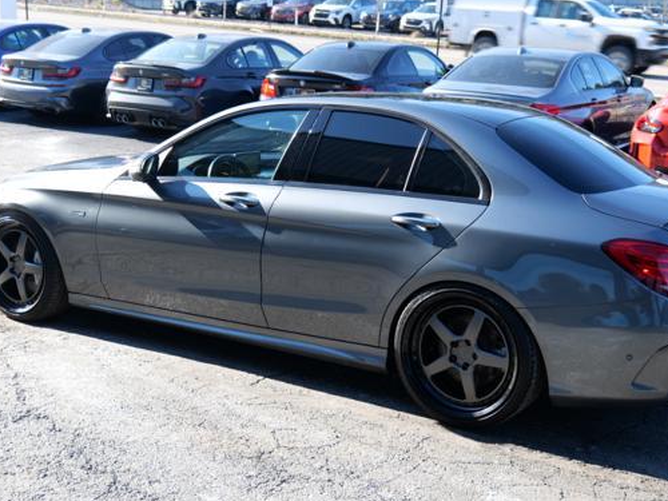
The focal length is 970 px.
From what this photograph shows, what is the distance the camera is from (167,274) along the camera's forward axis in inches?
211

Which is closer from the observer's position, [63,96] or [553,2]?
[63,96]

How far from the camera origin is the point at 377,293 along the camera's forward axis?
466 centimetres

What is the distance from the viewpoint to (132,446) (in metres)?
4.37

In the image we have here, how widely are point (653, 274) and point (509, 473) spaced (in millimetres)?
1058

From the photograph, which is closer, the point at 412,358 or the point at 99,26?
the point at 412,358

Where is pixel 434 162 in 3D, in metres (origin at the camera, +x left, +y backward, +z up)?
(-0.50, -4.72, 0.43)

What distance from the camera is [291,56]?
1515cm

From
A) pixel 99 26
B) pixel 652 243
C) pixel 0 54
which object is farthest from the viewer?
pixel 99 26

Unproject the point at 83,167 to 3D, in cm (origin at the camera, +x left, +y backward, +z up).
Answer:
(152, -591, 50)

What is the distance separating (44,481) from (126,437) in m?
0.48

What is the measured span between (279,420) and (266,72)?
33.9ft

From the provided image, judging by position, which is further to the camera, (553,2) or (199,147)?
(553,2)

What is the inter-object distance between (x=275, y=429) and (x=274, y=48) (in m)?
11.1

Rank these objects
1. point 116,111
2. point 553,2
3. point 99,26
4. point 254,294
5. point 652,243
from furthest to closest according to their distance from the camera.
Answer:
point 99,26 > point 553,2 > point 116,111 > point 254,294 > point 652,243

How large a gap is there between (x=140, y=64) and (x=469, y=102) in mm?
9217

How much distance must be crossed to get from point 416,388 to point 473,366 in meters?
0.32

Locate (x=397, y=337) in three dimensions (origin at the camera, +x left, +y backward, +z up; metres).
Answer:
(-0.30, -4.62, -0.41)

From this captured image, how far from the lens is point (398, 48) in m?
13.5

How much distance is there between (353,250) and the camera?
4723 millimetres

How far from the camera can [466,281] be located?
14.3 ft

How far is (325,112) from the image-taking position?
16.7ft

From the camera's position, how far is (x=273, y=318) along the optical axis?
505 cm
